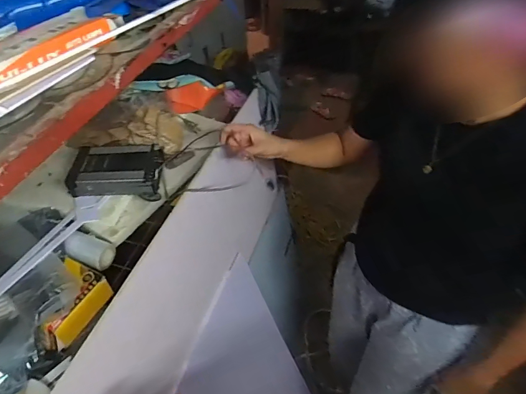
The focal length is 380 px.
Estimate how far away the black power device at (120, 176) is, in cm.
79.0
